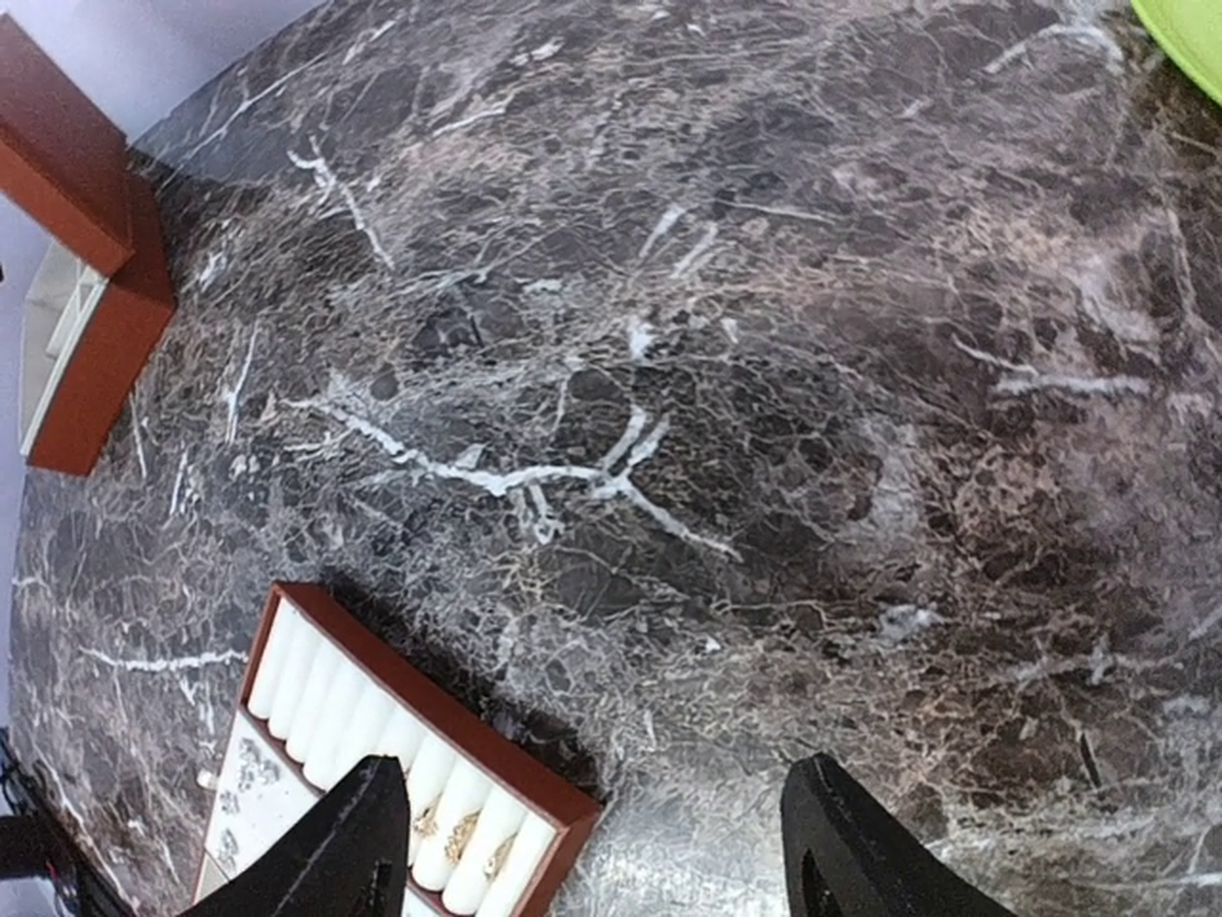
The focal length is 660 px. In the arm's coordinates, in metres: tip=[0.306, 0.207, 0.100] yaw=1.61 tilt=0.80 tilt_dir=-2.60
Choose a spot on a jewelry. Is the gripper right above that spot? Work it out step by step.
Jewelry: at (464, 830)
Where the gripper would land: (740, 710)
Error right in the image ≈ -0.081 m
Error up in the image ≈ -0.042 m
Image right, in the arm's axes = (cos(yaw), sin(yaw)) = (cos(1.61), sin(1.61)) = (-0.039, 0.999)
Image up, in the arm's axes = (-sin(yaw), cos(yaw)) = (-0.999, -0.039)
Move = error right · image right + error up · image up = -0.081 · (-0.039, 0.999) + (-0.042) · (-0.999, -0.039) = (0.045, -0.079) m
New position = tip + move = (0.306, 0.207) + (0.045, -0.079) = (0.351, 0.128) m
Distance to move = √(0.045² + (-0.079)²) = 0.091 m
Lined up (within 0.02 m)? 0.091 ≥ 0.02, so no
